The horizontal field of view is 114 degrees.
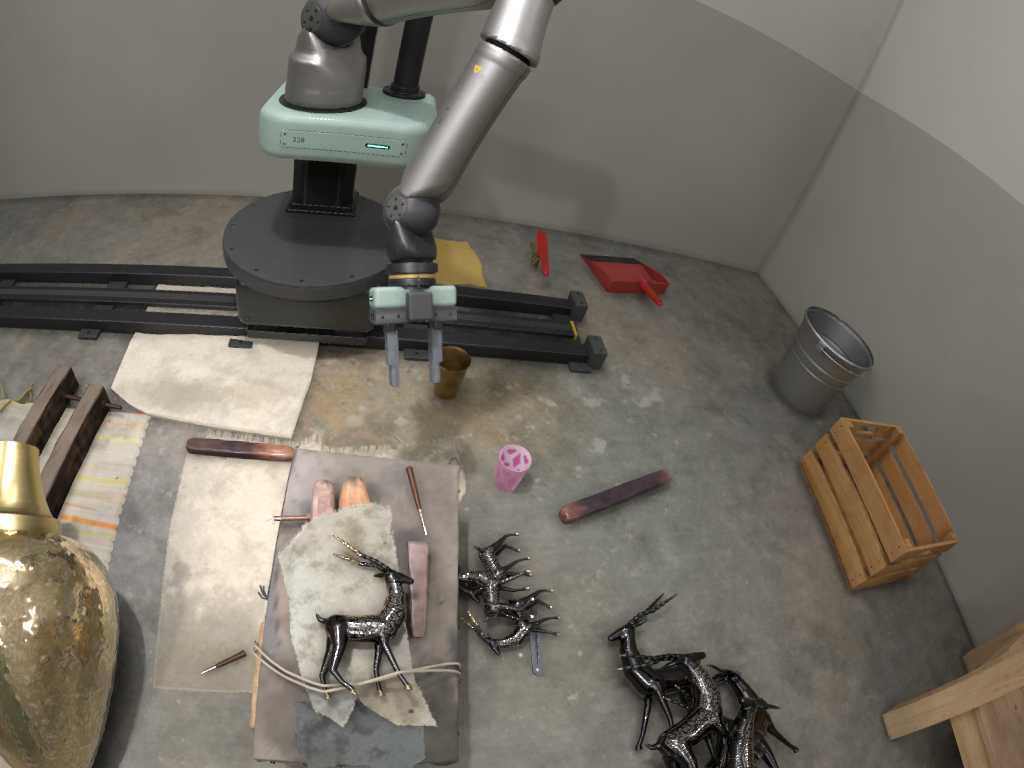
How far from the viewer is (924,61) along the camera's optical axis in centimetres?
115.2

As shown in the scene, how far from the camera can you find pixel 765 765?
695mm

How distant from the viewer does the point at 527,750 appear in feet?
2.18

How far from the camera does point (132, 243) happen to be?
120.6 centimetres

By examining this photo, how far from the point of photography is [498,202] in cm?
171.4

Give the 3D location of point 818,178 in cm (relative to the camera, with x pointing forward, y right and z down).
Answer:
(174.3, 125.7, -84.3)

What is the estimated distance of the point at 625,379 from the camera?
1340 mm

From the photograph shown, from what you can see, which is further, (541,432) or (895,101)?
(895,101)

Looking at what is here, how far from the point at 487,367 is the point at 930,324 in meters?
1.43

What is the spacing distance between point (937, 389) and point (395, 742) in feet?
5.64

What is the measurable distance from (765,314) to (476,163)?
123.5 cm

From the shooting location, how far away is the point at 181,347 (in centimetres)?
101.1

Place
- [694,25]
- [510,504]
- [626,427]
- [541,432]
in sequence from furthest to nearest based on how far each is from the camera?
[694,25] > [626,427] > [541,432] > [510,504]

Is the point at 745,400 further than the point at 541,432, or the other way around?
the point at 745,400

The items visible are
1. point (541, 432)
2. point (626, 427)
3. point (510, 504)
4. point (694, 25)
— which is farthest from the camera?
point (694, 25)

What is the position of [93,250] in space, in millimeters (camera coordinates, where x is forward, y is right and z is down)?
(1143, -1242, -396)

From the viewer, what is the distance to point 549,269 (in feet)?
5.32

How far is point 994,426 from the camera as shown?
1.04 meters

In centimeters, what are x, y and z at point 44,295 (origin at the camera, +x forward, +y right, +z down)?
(94.9, -122.9, -23.3)

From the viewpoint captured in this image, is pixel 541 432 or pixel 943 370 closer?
pixel 541 432

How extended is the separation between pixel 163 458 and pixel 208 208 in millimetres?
973

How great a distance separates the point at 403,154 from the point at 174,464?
2.338 ft

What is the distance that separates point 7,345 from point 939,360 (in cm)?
264.6
